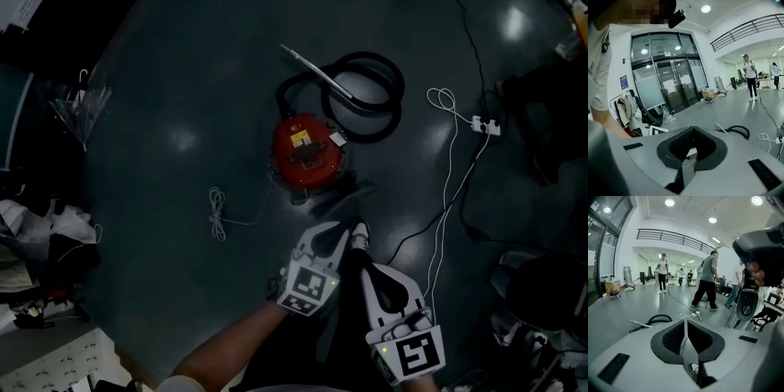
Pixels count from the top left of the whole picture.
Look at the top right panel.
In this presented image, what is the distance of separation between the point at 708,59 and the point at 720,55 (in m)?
0.938

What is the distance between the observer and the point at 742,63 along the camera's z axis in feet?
14.755

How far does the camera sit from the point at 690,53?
9.419ft

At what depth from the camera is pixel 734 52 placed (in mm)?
2188

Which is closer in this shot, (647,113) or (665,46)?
(647,113)

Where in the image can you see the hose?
(739, 130)

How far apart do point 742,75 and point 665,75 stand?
26.439ft

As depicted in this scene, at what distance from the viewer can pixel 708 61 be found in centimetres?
297.5

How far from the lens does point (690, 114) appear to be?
2.045 metres

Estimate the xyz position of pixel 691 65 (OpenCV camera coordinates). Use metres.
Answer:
(0.270, -1.786, 2.907)

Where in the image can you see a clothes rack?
(627, 103)

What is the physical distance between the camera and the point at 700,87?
3149 mm

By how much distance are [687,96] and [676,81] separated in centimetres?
90.0

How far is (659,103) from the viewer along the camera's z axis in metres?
2.375

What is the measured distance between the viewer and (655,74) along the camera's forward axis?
2152 millimetres

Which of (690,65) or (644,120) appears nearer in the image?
(644,120)

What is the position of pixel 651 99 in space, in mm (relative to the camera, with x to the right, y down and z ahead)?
(-1427, 55, 2224)

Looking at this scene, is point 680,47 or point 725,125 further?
point 680,47

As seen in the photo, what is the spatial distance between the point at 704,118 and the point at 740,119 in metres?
0.912
